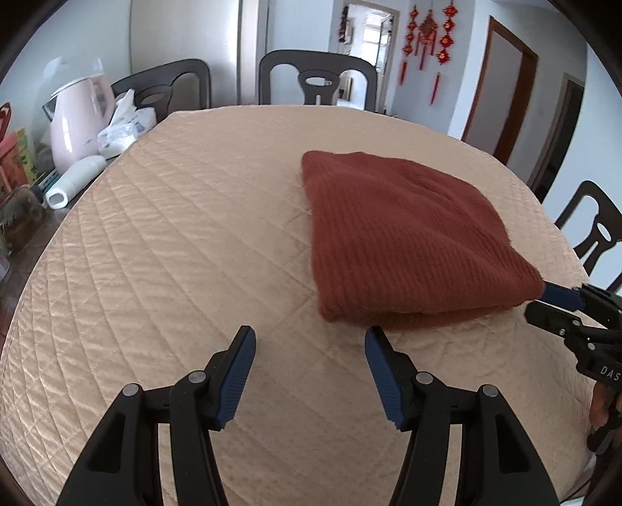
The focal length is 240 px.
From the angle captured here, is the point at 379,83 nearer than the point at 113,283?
No

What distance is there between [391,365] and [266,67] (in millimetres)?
835

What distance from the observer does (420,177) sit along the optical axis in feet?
0.67

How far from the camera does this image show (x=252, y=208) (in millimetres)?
208

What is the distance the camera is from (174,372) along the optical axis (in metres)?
0.11

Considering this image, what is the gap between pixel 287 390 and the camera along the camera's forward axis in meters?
0.11

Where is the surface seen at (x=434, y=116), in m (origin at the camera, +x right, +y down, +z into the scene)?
(1.422, -1.694, 2.007)

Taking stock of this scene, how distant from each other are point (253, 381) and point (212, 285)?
2.75 inches

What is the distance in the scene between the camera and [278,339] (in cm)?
13.1

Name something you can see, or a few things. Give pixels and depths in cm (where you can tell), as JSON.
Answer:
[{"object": "white bottle", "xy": [74, 181]}, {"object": "rust-red knitted sweater", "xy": [404, 234], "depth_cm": 12.8}, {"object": "tissue pack", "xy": [124, 130], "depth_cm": 30.7}, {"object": "pink kettle", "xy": [78, 117]}, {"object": "beige quilted tablecloth", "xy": [187, 241], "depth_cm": 17.5}]

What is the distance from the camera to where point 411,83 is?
224.4 centimetres

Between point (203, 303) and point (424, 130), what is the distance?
639mm

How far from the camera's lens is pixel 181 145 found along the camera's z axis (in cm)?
31.5

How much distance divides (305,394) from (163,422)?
0.07 m

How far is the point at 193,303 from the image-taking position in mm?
141

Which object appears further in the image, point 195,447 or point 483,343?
point 483,343

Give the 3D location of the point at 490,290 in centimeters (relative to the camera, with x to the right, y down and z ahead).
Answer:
(11.9, 1.5, 12.2)

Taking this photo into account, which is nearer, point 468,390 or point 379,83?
point 468,390
